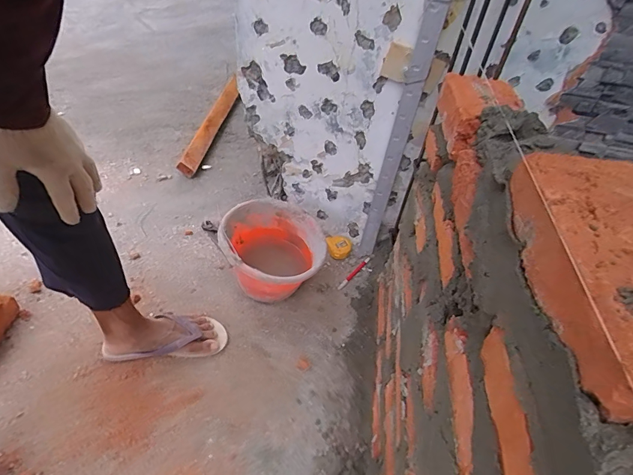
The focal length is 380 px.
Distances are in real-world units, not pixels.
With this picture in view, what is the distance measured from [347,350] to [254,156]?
2.717ft

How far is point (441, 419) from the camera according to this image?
0.366 m

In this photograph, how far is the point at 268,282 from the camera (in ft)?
2.658

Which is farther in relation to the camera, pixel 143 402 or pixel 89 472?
pixel 143 402

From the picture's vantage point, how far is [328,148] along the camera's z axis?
0.926 m

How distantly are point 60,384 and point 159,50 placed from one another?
1.959 metres

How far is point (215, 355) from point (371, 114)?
628 mm

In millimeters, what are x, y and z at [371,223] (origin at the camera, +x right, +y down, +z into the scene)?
(147, -39, 1031)

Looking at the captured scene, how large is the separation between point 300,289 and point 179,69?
61.71 inches

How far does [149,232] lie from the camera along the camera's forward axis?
1084 mm

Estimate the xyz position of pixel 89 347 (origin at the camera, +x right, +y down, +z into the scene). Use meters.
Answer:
(-0.485, 0.235, 0.811)

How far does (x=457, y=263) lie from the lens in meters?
0.411

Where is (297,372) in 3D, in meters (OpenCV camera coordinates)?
(-0.041, 0.286, 0.815)

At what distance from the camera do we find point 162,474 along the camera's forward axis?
0.663 meters

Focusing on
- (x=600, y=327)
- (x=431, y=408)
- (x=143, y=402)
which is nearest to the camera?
(x=600, y=327)

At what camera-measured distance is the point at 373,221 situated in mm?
1026

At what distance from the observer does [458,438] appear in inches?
12.71

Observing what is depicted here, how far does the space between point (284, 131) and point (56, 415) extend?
74.0cm

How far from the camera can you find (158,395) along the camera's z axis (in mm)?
755

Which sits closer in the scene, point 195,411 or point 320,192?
point 195,411

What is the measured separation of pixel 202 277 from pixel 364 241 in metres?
0.449

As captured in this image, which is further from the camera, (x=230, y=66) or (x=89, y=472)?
(x=230, y=66)

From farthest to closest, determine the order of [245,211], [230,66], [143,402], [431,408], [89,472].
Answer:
[230,66], [245,211], [143,402], [89,472], [431,408]
